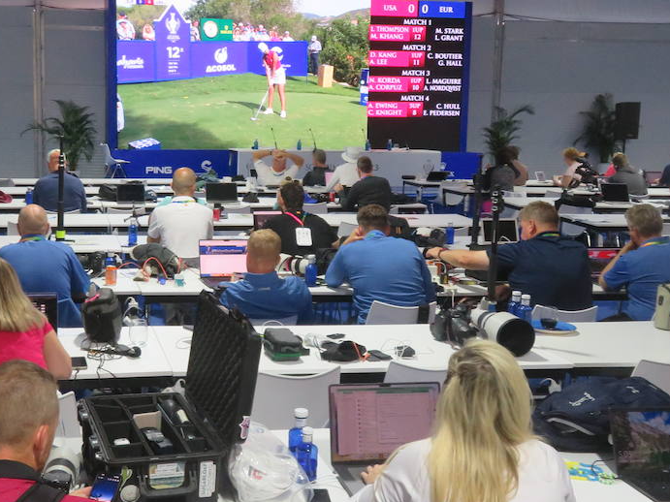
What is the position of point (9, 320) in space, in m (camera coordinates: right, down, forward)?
(-1.31, 0.28, 3.56)

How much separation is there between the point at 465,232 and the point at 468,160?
24.8ft

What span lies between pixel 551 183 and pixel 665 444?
11.7 metres

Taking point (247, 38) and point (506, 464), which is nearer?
point (506, 464)

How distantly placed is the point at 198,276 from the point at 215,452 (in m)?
3.44

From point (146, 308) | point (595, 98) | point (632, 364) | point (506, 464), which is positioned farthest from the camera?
point (595, 98)

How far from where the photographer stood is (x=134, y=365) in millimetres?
4125

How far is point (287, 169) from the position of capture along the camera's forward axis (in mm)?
13008

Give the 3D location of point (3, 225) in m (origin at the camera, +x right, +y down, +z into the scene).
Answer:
(-3.27, -0.25, 8.73)

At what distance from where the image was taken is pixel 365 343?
183 inches

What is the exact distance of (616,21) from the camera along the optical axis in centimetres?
1779

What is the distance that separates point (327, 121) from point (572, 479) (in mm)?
13049

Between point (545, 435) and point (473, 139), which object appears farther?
point (473, 139)

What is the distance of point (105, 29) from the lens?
592 inches

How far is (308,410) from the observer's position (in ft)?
12.9

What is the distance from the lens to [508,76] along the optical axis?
56.8 ft

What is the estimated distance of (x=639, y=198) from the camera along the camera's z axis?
488 inches

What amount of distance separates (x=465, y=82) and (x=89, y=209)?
846 centimetres

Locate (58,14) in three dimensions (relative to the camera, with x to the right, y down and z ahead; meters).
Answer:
(-4.60, -3.95, 14.84)

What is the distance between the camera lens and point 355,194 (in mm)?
9438

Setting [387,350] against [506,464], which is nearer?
[506,464]

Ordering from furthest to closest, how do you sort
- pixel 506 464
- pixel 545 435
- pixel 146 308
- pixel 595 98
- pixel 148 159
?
pixel 595 98, pixel 148 159, pixel 146 308, pixel 545 435, pixel 506 464

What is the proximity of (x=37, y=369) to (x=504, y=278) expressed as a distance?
392 centimetres
